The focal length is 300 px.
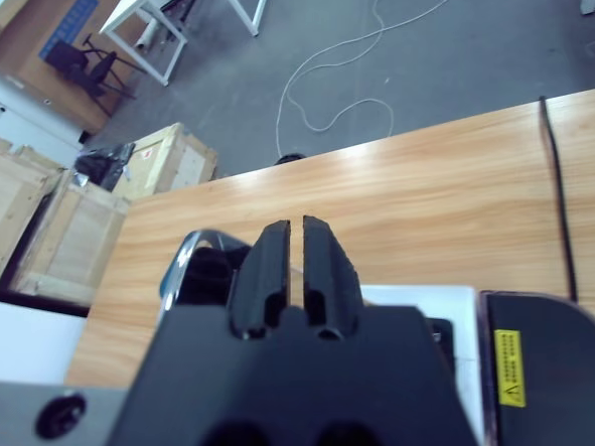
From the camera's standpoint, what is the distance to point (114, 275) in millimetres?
815

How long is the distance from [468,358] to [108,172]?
7.835 feet

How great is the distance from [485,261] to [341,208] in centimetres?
22.7

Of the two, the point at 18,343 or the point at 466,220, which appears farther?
the point at 18,343

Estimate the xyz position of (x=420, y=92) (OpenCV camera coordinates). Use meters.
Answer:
(0.593, -0.631, 1.477)

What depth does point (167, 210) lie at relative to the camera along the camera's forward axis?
2.664 ft

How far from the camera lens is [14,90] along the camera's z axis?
3.07 metres

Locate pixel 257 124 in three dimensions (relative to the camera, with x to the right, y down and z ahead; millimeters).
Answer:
(-275, -671, 2073)

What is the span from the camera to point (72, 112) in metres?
3.38

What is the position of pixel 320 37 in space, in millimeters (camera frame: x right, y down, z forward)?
(160, -1280, 2131)

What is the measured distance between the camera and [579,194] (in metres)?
0.34

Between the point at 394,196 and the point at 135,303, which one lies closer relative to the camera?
the point at 394,196

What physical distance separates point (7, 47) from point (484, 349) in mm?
4440

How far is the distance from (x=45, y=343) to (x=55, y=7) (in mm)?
4118

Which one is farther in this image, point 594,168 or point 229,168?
point 229,168

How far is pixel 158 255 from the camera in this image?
2.448 feet

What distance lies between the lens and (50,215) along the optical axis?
1267 millimetres

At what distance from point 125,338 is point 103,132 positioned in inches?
154.90

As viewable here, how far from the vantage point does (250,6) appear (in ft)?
9.54

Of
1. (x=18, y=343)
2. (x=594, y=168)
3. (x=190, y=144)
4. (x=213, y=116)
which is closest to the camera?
(x=594, y=168)

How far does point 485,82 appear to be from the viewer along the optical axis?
4.326 ft

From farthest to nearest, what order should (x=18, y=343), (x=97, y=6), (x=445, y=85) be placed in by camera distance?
1. (x=97, y=6)
2. (x=445, y=85)
3. (x=18, y=343)

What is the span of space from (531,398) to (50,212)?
1.62 metres
